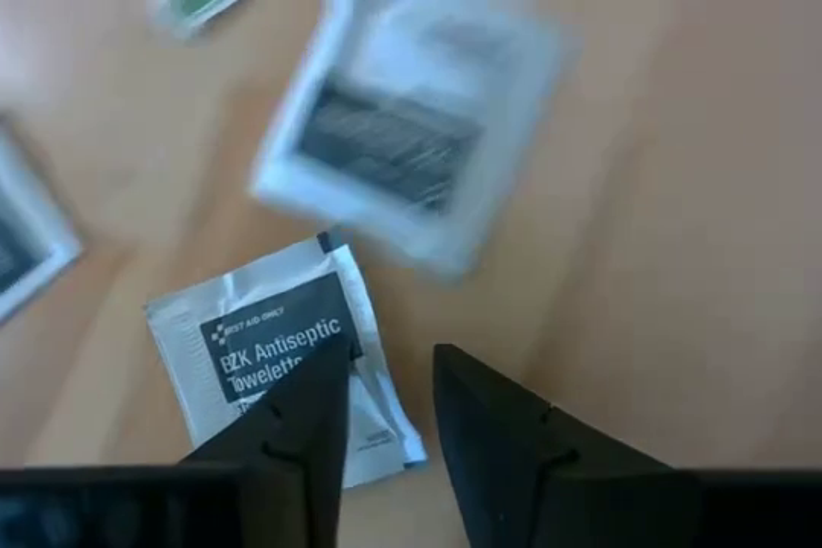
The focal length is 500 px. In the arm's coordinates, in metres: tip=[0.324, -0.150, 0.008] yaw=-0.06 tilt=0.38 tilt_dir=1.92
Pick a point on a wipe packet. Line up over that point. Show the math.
Wipe packet: pixel (273, 353)
Going straight down, the gripper lands at: (390, 364)
Error right in the picture ≈ -0.027 m
Error up in the picture ≈ 0.001 m
Picture right, in the arm's axes = (cos(yaw), sin(yaw)) = (cos(-0.06), sin(-0.06)) = (0.998, -0.060)
Picture up, in the arm's axes = (-sin(yaw), cos(yaw)) = (0.060, 0.998)
Move = error right · picture right + error up · picture up = -0.027 · (0.998, -0.060) + 0.001 · (0.060, 0.998) = (-0.027, 0.003) m
Goal = tip + move = (0.324, -0.150) + (-0.027, 0.003) = (0.297, -0.147) m
Distance to move = √((-0.027)² + 0.003²) = 0.027 m
Already lined up (within 0.02 m)? 0.027 ≥ 0.02, so no
